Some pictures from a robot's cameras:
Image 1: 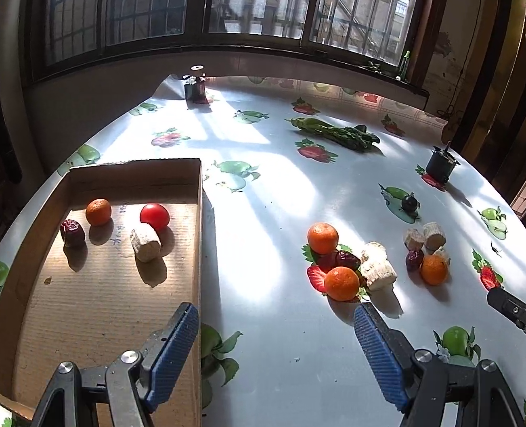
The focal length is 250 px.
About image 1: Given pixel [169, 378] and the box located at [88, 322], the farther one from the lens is the box located at [88, 322].
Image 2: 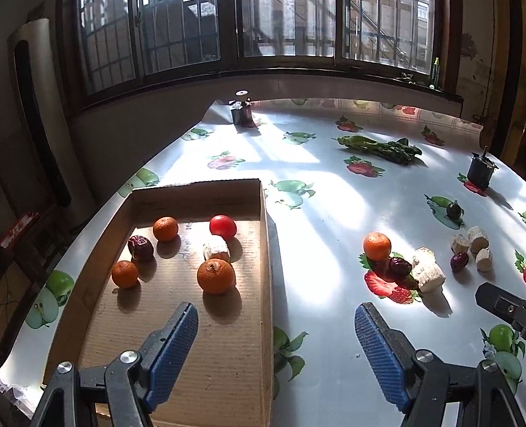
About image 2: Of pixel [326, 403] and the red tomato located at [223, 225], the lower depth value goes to pixel [326, 403].
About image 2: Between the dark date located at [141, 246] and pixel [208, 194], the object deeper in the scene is pixel [208, 194].
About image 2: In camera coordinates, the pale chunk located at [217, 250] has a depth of 9.7 inches.
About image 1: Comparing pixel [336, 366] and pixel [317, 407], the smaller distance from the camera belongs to pixel [317, 407].
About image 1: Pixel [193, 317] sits 4.1 inches from the camera.
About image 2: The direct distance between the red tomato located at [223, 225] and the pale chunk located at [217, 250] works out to 1.5 inches.
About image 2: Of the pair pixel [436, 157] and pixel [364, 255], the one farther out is pixel [436, 157].
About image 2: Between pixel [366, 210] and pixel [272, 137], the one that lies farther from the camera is pixel [272, 137].
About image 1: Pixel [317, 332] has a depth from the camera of 7.3 inches.
